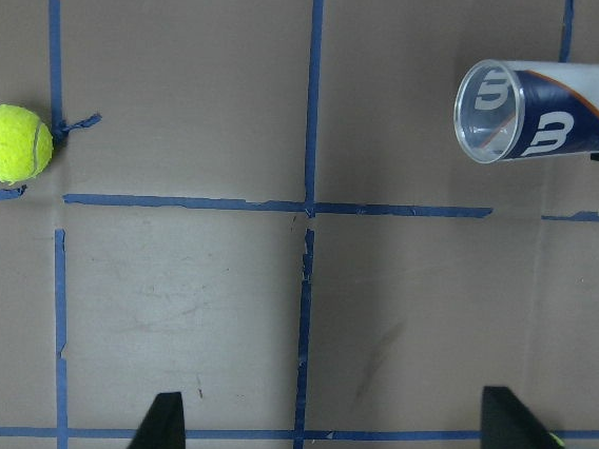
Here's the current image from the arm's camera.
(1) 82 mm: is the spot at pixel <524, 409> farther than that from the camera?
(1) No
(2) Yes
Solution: (2) Yes
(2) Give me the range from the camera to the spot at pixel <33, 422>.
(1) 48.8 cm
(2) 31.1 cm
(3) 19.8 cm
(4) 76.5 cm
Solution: (1) 48.8 cm
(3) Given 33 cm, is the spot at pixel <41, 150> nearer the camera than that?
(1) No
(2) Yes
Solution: (1) No
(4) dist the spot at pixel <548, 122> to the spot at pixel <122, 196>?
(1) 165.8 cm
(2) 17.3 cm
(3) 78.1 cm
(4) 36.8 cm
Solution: (4) 36.8 cm
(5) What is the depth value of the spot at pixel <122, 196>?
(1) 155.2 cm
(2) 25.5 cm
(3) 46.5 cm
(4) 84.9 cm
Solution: (3) 46.5 cm
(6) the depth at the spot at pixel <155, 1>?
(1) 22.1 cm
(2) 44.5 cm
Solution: (2) 44.5 cm
